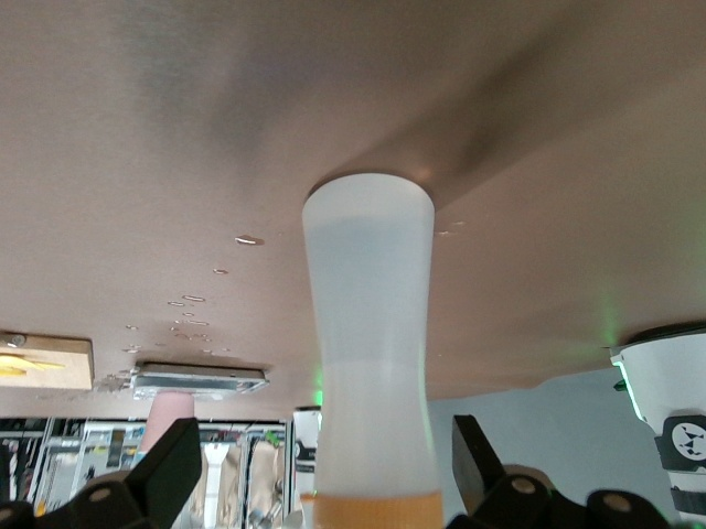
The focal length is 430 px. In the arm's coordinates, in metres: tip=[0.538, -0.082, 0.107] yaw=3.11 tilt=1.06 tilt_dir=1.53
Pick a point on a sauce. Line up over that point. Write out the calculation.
Sauce: pixel (368, 364)
Going straight down, the gripper lands at: (335, 171)
Offset right in the picture ≈ 0.016 m
Offset up in the picture ≈ -0.013 m
Picture right, in the arm's axes = (cos(yaw), sin(yaw)) = (cos(3.11), sin(3.11)) = (-1.000, 0.032)
Picture up, in the arm's axes = (-sin(yaw), cos(yaw)) = (-0.032, -1.000)
Move = offset right · picture right + offset up · picture up = 0.016 · (-1.000, 0.032) + (-0.013) · (-0.032, -1.000) = (-0.016, 0.014) m
Goal = tip + move = (0.538, -0.082) + (-0.016, 0.014) = (0.522, -0.068) m
Distance to move = √((-0.016)² + 0.014²) = 0.021 m
Already lined up (within 0.02 m)? 0.021 ≥ 0.02, so no
